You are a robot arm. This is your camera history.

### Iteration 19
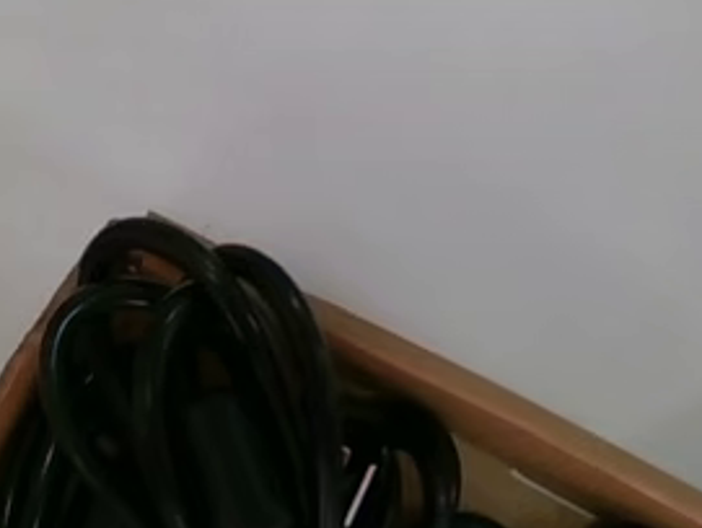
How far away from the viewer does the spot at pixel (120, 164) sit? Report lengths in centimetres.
~27.2 cm
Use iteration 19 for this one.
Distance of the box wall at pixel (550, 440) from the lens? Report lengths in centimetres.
~25.4 cm

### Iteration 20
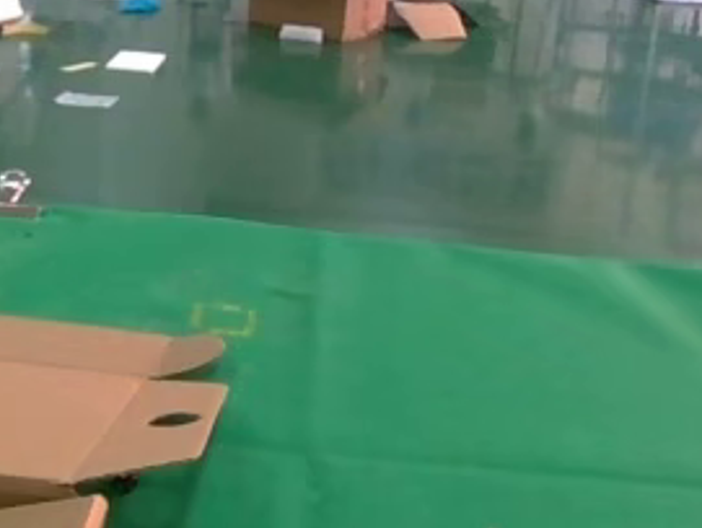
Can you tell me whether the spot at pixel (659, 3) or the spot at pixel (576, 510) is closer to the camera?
the spot at pixel (576, 510)
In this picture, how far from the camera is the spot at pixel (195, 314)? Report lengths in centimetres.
~63.3 cm
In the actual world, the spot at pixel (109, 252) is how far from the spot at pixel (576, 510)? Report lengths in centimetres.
~36.7 cm
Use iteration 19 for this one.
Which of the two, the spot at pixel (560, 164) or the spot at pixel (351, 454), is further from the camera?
the spot at pixel (560, 164)
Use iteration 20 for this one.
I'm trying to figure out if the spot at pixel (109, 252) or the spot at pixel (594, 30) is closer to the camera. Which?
the spot at pixel (109, 252)
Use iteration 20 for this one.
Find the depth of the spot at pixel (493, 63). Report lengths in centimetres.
~390.7 cm
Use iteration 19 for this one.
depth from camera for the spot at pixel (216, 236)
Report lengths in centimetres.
~27.7 cm
